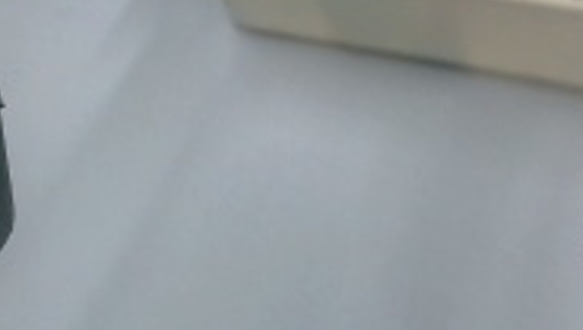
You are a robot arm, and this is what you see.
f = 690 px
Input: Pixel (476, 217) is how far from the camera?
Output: Its depth is about 22.9 cm.
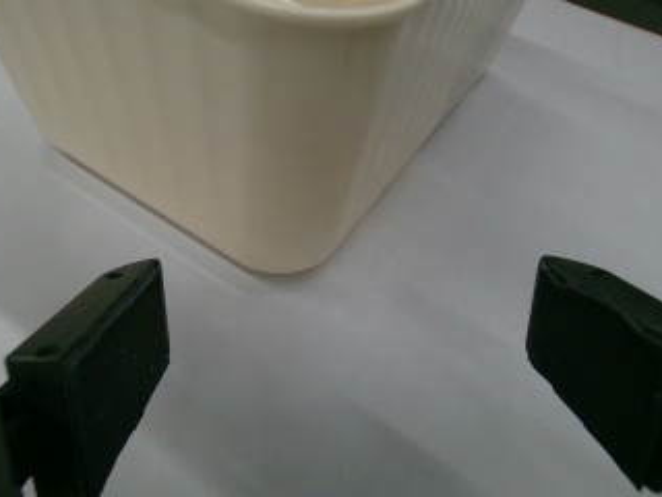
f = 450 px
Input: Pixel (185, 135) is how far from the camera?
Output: Its depth is about 10.9 cm.
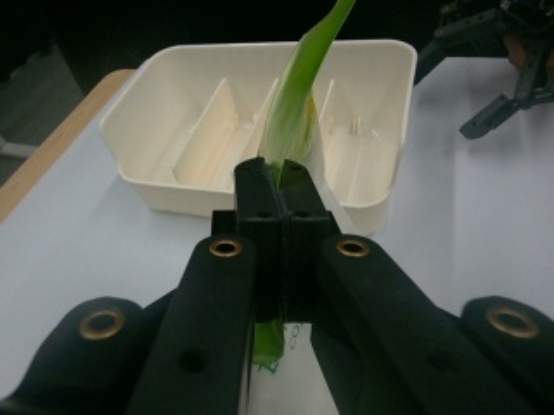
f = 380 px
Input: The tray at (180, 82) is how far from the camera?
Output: Its depth is about 37.4 cm.
